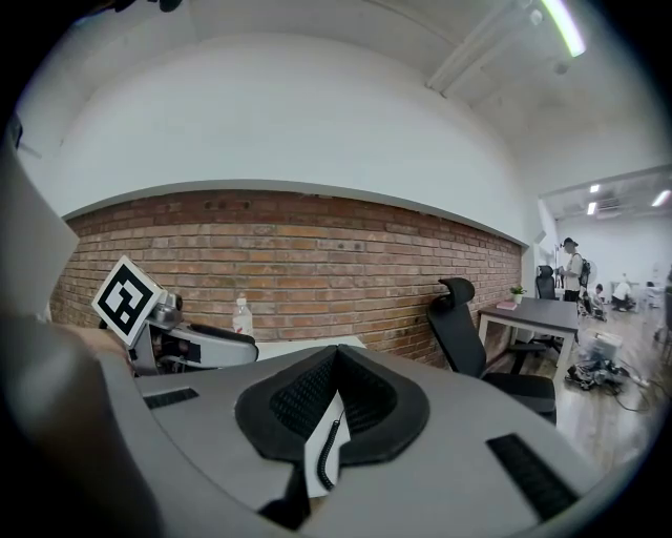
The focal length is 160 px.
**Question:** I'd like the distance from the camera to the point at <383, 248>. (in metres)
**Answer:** around 0.82 m

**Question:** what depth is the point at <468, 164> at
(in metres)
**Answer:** around 0.89 m

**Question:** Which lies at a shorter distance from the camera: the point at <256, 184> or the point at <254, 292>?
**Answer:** the point at <256, 184>

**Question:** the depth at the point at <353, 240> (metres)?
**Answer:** around 0.78 m

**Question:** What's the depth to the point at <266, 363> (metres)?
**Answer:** around 0.08 m

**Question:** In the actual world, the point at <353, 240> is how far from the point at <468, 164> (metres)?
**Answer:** around 1.16 m

